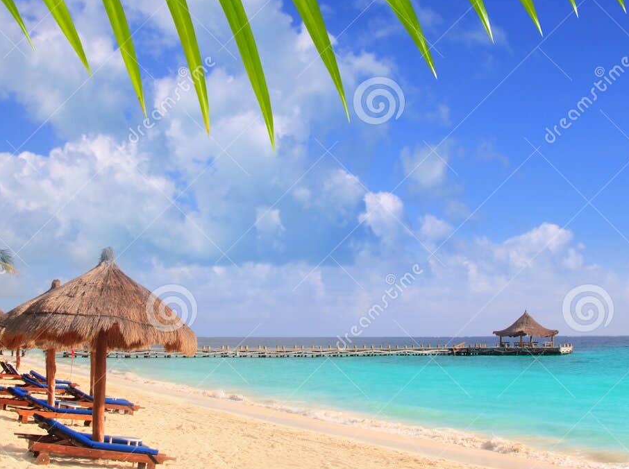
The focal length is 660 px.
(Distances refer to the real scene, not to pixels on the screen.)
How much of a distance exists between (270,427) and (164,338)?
990 cm

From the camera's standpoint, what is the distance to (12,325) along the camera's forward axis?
1124 cm

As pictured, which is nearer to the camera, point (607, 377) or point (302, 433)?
point (302, 433)

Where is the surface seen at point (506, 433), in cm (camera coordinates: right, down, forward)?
(642, 672, 2291)

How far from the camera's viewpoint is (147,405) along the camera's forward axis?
2199 centimetres

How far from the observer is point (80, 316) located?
34.1ft

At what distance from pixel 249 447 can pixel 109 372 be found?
3999 centimetres

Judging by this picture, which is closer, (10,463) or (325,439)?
(10,463)

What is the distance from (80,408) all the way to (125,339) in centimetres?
503

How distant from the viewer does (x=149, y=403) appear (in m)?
23.1

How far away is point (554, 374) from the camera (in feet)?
163

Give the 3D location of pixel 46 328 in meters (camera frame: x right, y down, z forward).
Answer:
(-4.28, 1.50, 10.37)

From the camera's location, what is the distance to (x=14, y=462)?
9448 mm

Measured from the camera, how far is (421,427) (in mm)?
23798

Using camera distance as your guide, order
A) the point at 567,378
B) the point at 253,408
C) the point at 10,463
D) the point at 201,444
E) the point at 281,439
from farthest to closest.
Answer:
the point at 567,378
the point at 253,408
the point at 281,439
the point at 201,444
the point at 10,463

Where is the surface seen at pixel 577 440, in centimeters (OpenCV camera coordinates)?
(832, 653, 2173)

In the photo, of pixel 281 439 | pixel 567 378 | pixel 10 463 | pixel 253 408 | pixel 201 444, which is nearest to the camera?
pixel 10 463

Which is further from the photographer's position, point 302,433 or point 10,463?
point 302,433

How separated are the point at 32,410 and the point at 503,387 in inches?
1268

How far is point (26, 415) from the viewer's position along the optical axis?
1374 cm

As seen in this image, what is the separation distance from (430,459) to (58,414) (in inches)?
327

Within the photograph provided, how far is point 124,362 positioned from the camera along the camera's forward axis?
233 feet

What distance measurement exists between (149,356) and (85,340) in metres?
69.1
